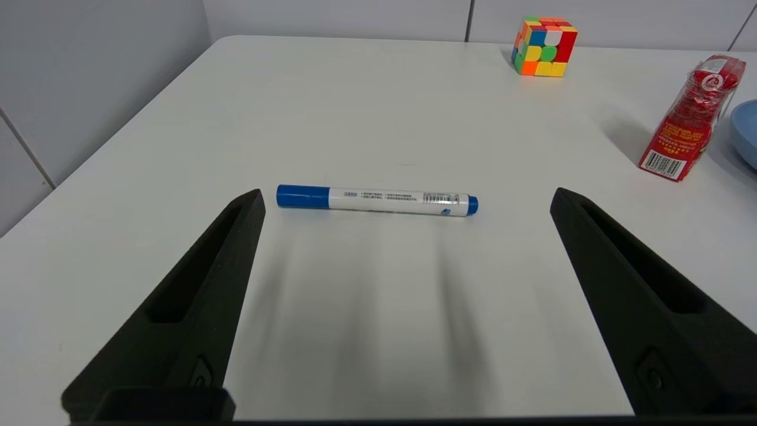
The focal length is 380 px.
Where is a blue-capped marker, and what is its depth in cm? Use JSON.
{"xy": [306, 197], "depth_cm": 27.2}
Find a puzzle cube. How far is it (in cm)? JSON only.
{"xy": [545, 39], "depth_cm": 45.6}
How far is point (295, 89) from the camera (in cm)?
43.6
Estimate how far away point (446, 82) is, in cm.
46.3
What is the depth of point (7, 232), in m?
0.25
